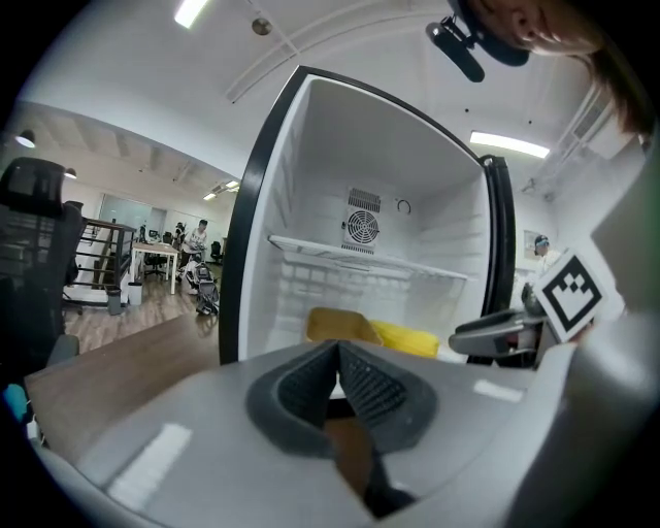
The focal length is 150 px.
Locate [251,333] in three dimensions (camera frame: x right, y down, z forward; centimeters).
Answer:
(-8.8, 7.8, 15.0)

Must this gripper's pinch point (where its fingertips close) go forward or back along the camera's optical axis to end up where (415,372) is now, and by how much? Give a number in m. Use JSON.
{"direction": "back", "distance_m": 0.052}

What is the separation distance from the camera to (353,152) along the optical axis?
0.287 m

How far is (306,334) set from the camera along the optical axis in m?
0.205

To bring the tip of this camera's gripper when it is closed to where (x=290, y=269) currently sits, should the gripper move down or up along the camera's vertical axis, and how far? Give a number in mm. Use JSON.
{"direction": "up", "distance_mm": 36}

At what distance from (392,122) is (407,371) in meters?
0.326

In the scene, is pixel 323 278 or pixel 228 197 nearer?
pixel 323 278

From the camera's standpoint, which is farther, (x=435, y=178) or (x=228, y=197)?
(x=228, y=197)

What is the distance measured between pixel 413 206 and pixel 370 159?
207 mm

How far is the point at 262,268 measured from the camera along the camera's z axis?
16.9 centimetres

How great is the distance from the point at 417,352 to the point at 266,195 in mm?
287

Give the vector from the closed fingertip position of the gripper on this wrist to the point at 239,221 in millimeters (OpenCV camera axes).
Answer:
(-96, -93, 23)

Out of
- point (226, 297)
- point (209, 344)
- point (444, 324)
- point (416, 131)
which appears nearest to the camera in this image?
point (226, 297)

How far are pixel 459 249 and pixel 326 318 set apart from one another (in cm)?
33.4

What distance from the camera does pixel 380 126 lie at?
0.212 meters

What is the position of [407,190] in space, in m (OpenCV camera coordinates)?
(0.214, -0.204, 0.392)

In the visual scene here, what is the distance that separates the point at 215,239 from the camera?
4.066 metres

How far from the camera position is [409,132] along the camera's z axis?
0.211 meters

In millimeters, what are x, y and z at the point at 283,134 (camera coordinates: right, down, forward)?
(-54, -141, 139)

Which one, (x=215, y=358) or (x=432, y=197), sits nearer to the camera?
(x=215, y=358)

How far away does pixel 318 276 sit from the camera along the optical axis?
36.6 centimetres

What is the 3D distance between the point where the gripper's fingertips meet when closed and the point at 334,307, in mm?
271

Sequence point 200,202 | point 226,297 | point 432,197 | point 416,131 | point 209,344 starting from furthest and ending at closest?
point 200,202 → point 432,197 → point 209,344 → point 416,131 → point 226,297

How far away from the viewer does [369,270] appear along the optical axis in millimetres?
400

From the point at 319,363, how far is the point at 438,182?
1.455 ft

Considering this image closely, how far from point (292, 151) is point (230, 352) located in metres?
0.250

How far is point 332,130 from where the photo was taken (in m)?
0.232
